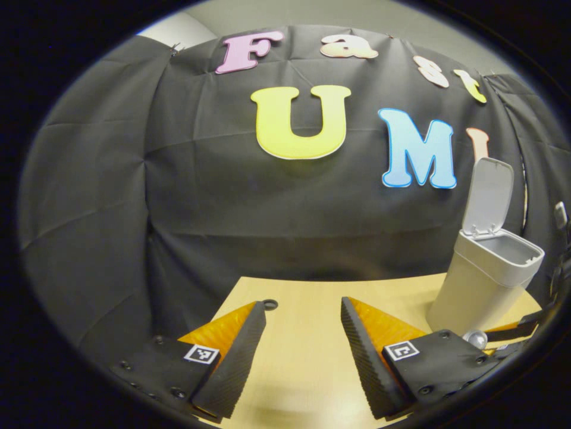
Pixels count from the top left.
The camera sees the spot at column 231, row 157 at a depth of 62.4 centimeters.
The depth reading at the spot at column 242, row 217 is 66.0 centimeters.
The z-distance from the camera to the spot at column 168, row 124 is 61.7 centimeters.
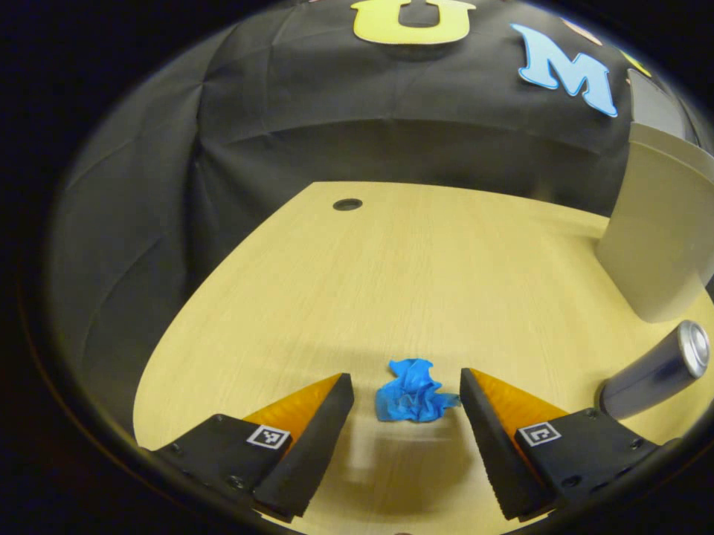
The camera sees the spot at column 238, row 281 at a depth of 29.5 centimeters.
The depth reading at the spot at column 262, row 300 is 26.4 centimeters.
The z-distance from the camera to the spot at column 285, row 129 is 52.8 centimeters.
